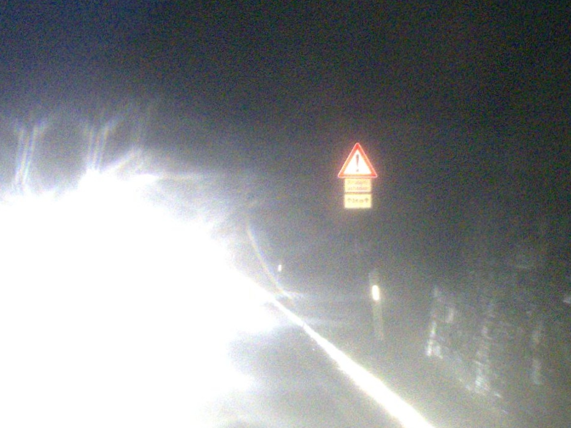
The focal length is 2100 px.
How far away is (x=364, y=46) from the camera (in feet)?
146

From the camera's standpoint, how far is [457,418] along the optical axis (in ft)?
52.8

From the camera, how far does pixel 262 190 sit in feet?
147

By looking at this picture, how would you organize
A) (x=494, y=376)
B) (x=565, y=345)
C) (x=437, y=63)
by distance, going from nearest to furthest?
(x=565, y=345), (x=494, y=376), (x=437, y=63)

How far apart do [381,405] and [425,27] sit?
86.7ft

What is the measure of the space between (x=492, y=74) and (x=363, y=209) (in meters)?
3.94

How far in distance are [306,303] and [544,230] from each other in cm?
2750

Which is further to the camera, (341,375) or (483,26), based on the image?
(483,26)

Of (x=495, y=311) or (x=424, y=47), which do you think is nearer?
(x=495, y=311)

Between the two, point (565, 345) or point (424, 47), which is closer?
point (565, 345)

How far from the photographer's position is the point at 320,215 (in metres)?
44.8

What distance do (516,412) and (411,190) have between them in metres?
28.8

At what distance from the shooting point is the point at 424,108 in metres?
44.6

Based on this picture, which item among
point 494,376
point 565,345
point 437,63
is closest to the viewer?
point 565,345

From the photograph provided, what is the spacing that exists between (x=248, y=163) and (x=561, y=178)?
2841 centimetres

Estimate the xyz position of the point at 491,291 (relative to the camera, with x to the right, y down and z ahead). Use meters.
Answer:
(1.97, 0.74, 20.16)

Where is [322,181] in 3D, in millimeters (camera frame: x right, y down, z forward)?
(791, -680, 44734)

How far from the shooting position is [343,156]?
44.7 m

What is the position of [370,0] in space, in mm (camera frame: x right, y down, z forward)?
(1789, -4458, 44267)

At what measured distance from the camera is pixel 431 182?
44583mm

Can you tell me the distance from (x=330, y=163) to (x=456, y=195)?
277cm

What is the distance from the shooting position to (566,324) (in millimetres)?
15182

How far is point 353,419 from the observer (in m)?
17.1
